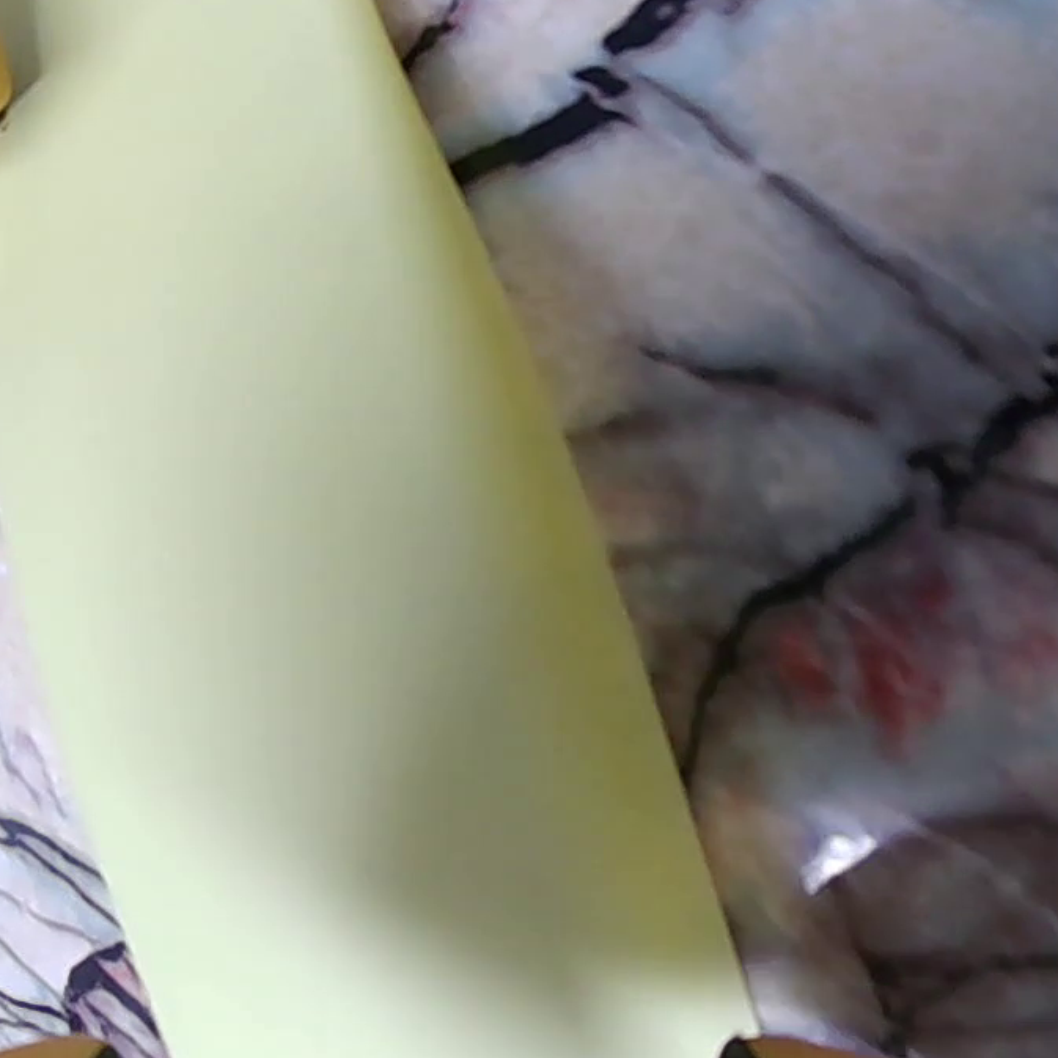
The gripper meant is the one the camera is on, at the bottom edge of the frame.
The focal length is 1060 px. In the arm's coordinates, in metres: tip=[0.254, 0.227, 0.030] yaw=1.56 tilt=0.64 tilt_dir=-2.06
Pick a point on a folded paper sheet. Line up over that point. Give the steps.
Folded paper sheet: at (277, 466)
Where the gripper would land: (592, 884)
Offset right in the image ≈ -0.045 m
Offset up in the image ≈ 0.044 m
Image right, in the arm's axes = (cos(yaw), sin(yaw)) = (cos(1.56), sin(1.56)) = (0.011, 1.000)
Image up, in the arm's axes = (-sin(yaw), cos(yaw)) = (-1.000, 0.011)
Move = offset right * image right + offset up * image up = -0.045 * (0.011, 1.000) + 0.044 * (-1.000, 0.011) = (-0.044, -0.045) m
Target = tip + move = (0.254, 0.227) + (-0.044, -0.045) = (0.210, 0.182) m
Length of the move = sqrt((-0.044)^2 + (-0.045)^2) = 0.063 m
Lined up before moving (within 0.02 m)? 0.063 >= 0.02, so no
